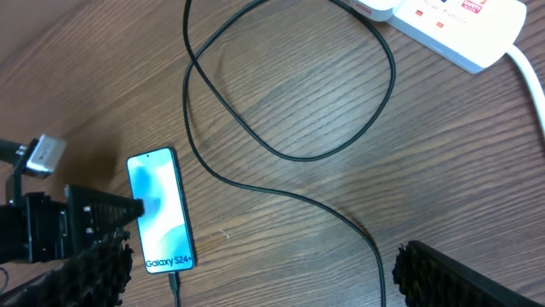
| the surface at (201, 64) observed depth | 0.353 m |
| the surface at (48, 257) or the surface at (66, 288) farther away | The surface at (48, 257) |
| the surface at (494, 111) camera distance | 0.267 m |
